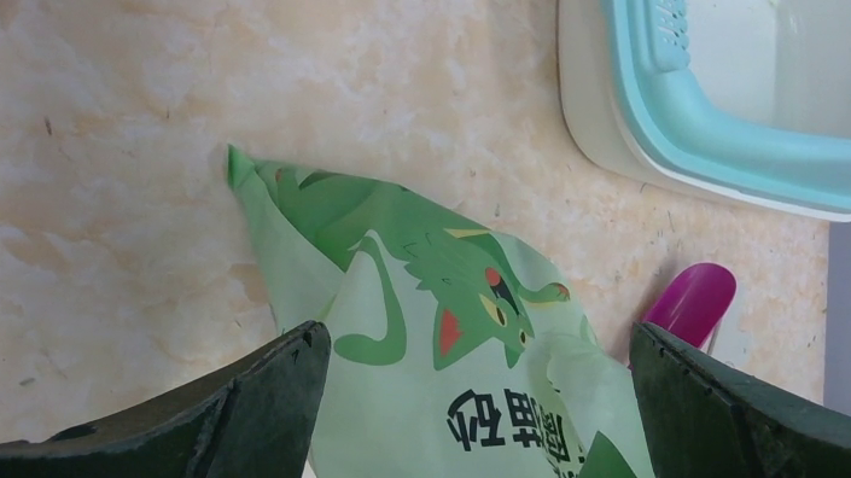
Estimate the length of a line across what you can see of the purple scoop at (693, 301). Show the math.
Physical size ≈ 5.8 cm
Opposite edges: (670, 283), (718, 322)
Size in pixels = √((718 − 670)² + (322 − 283)²) = 62 px
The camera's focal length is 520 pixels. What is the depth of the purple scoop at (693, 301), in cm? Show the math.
Distance from the camera = focal length × physical size / size in pixels = 520 × 5.8 / 62 = 48.6 cm
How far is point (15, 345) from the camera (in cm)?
26.4
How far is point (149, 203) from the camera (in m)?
0.296
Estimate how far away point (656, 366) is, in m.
0.126
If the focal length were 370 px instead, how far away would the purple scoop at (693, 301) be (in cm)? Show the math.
Distance from the camera = focal length × physical size / size in pixels = 370 × 5.8 / 62 = 34.6 cm
